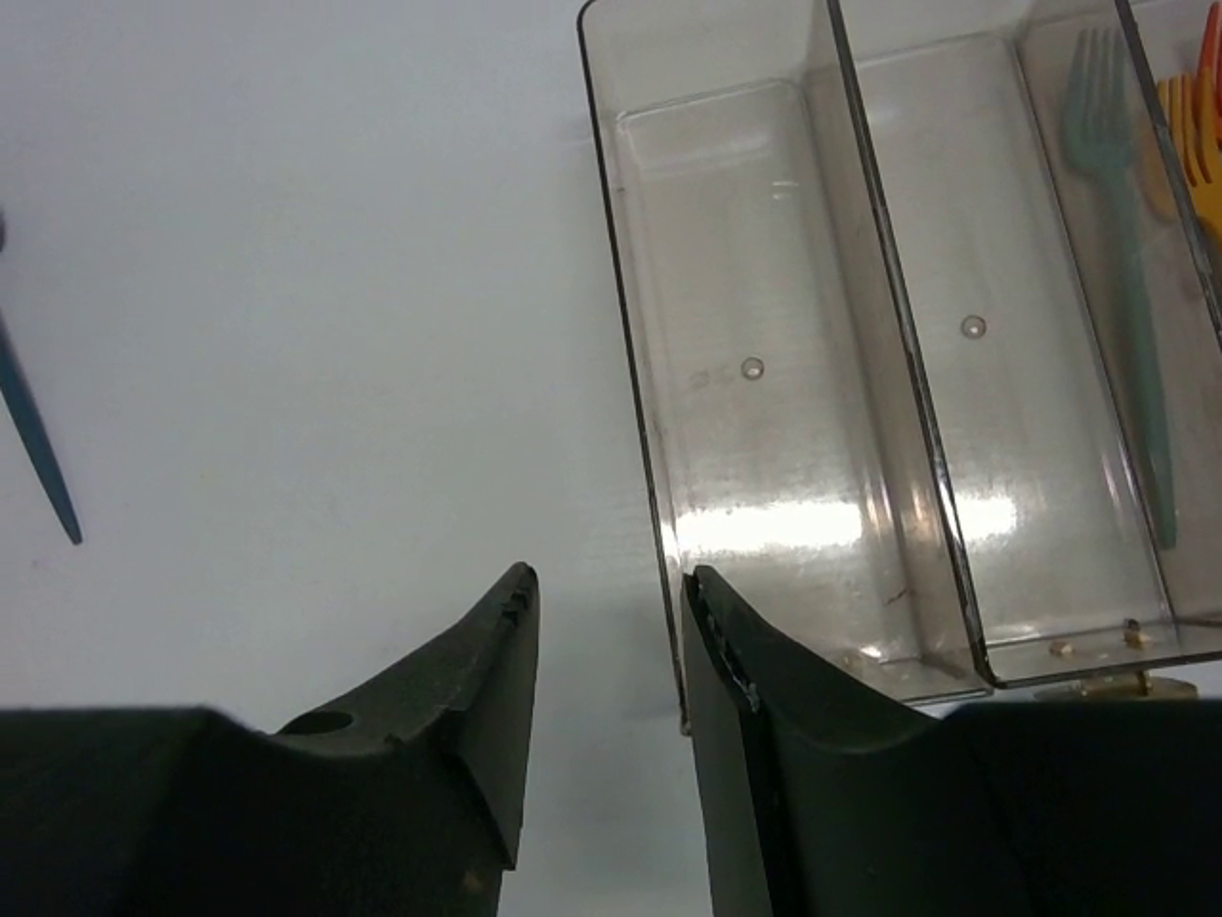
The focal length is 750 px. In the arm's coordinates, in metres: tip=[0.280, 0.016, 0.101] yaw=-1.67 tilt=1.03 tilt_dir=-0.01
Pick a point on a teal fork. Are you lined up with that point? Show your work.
Teal fork: pixel (1131, 325)
Going straight down, the gripper lands at: (665, 591)
Error right in the image ≈ 0.158 m
Error up in the image ≈ 0.085 m
Image right, in the arm's axes = (cos(yaw), sin(yaw)) = (cos(-1.67), sin(-1.67)) = (-0.099, -0.995)
Image up, in the arm's axes = (-sin(yaw), cos(yaw)) = (0.995, -0.099)
Move = error right × image right + error up × image up = 0.158 × (-0.099, -0.995) + 0.085 × (0.995, -0.099) = (0.069, -0.166) m
New position = tip + move = (0.280, 0.016) + (0.069, -0.166) = (0.349, -0.150) m
Length of the move = √(0.069² + (-0.166)²) = 0.180 m
Lined up (within 0.02 m)? 0.180 ≥ 0.02, so no
